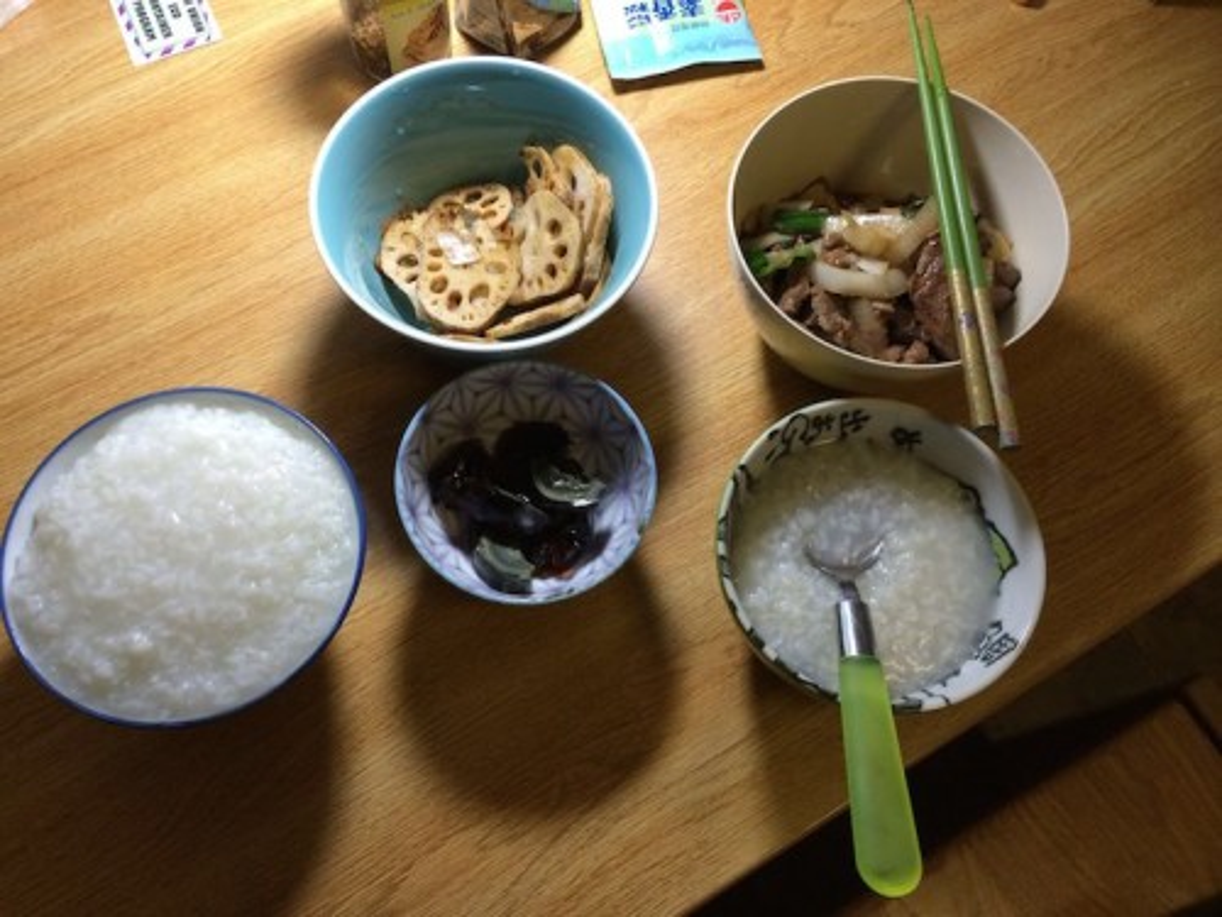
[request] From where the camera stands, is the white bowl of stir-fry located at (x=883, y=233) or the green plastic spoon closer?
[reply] Pretty sure it's the green plastic spoon.
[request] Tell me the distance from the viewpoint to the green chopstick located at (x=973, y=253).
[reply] Maybe 70.4 centimetres.
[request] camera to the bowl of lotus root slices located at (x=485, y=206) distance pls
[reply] It's 77.3 centimetres away.
